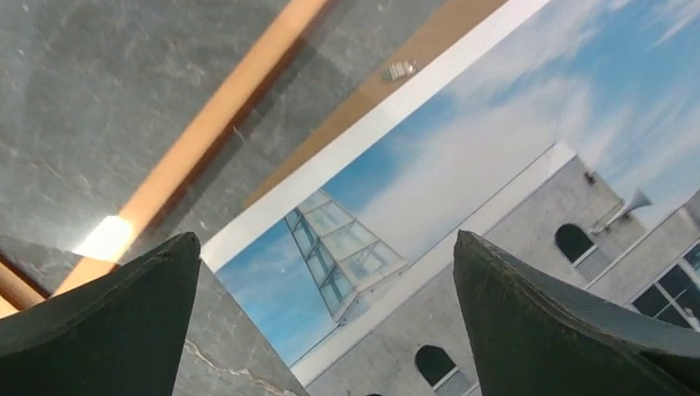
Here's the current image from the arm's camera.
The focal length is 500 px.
In this photo, does the spot at pixel [208, 103] lie less than 600 mm from the point the shot was taken from?
Yes
What's the camera depth reading for the spot at pixel [193, 2]?
270 mm
How far away from the viewer does the spot at pixel [648, 208] sit?
263 mm
distance from camera to the spot at pixel [215, 32]?
269 mm
